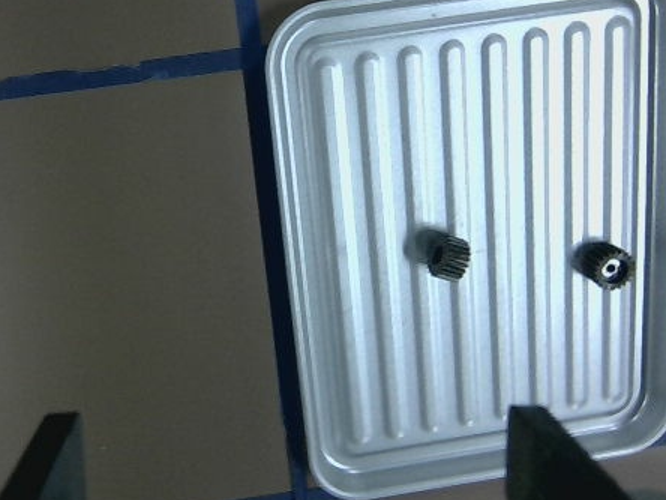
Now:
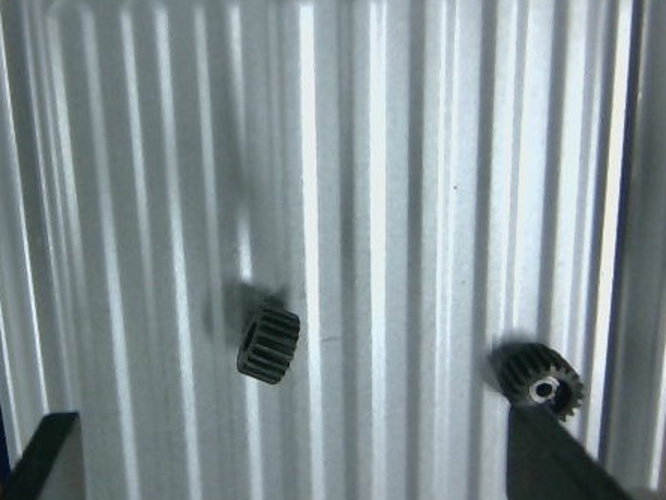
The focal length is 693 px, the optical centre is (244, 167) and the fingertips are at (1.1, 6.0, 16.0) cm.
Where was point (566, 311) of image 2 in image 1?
[620, 220]
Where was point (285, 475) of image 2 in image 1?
[454, 339]
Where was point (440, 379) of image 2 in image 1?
[546, 269]
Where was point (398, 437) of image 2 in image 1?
[522, 309]
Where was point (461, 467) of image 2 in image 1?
[560, 324]
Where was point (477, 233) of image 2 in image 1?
[565, 178]
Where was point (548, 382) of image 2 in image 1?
[613, 263]
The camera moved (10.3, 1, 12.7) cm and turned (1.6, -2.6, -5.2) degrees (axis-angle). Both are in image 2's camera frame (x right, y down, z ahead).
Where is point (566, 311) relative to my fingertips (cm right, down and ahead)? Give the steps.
Match in image 1: (620, 220)
Lens distortion: small
Without the rotation = (620, 220) rotated by (-1.6, 2.6, 5.2) degrees = (656, 277)
Shift in x = 656 - 566 = 90 px
Pixels from centre = 656 - 244 = 412 px
Depth = (focal length × move right - pixels from centre × move ahead) / shift = (693 × 10.3 - 412 × 12.7) / 90 = (7137.9 - 5232.4) / 90 = 1905.5 / 90 = 21.2 cm
Right of the camera = (x - centre x) × depth / focal length = (566 - 244) × 21.2 / 693 = 9.9 cm
Down from the camera = (y - centre y) × depth / focal length = (311 - 167) × 21.2 / 693 = 4.4 cm
Offset = (right, down, depth) - fingertips = (9.9, 4.4, 21.2) - (1.1, 6.0, 16.0) = (8.8, -1.6, 5.2) cm
Between the fingers? no
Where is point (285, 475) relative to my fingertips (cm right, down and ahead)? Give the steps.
Match in image 1: (454, 339)
Lens distortion: small
Without the rotation = (454, 339) rotated by (-1.6, 2.6, 5.2) degrees = (473, 383)
Shift in x = 473 - 285 = 188 px
Pixels from centre = 473 - 244 = 229 px
Depth = (focal length × move right - pixels from centre × move ahead) / shift = (693 × 10.3 - 229 × 12.7) / 188 = (7137.9 - 2908.3) / 188 = 4229.6 / 188 = 22.5 cm
Right of the camera = (x - centre x) × depth / focal length = (285 - 244) × 22.5 / 693 = 1.3 cm
Down from the camera = (y - centre y) × depth / focal length = (475 - 167) × 22.5 / 693 = 10.0 cm
Offset = (right, down, depth) - fingertips = (1.3, 10.0, 22.5) - (1.1, 6.0, 16.0) = (0.2, 4.0, 6.5) cm
Between the fingers? no
